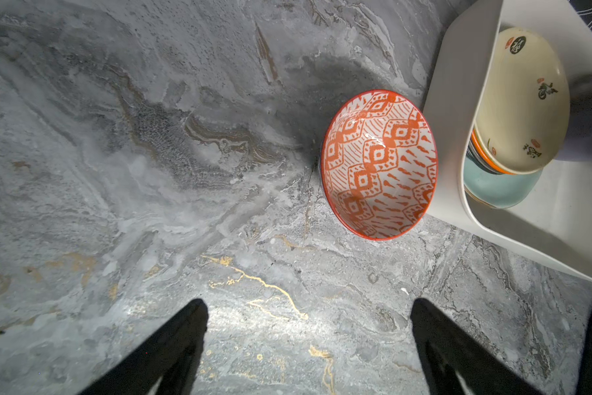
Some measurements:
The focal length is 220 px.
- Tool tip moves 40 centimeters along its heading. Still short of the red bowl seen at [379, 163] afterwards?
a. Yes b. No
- b
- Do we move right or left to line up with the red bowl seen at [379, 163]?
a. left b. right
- b
